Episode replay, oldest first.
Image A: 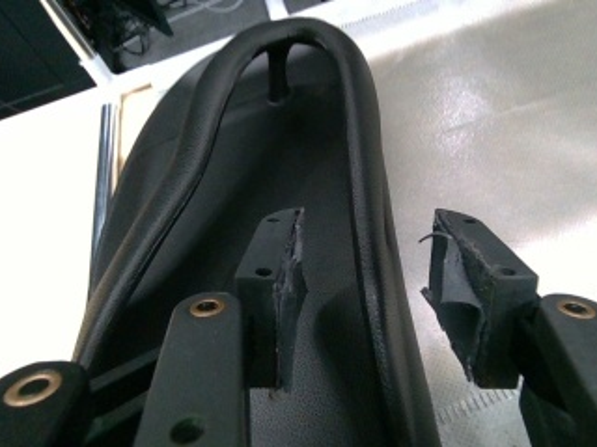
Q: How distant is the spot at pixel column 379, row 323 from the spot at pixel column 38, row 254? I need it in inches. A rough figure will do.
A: 7 in.
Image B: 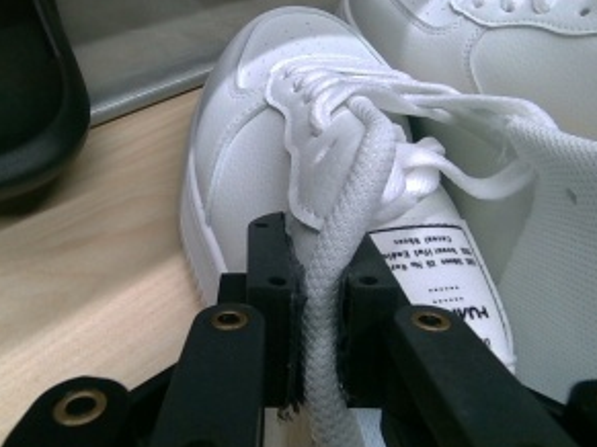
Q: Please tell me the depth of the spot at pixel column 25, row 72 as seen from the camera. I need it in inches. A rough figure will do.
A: 8 in.
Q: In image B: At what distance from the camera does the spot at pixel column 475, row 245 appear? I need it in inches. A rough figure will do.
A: 5 in.
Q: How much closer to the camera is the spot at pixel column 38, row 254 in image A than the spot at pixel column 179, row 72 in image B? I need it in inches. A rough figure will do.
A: 2 in.
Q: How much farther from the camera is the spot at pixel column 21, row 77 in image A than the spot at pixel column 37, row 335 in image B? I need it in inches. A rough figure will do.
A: 44 in.
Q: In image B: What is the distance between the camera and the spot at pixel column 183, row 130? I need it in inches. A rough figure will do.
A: 9 in.
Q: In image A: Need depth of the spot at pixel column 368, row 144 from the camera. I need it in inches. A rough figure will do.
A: 4 in.
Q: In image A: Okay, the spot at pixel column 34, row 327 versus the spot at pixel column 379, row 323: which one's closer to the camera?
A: The spot at pixel column 379, row 323.
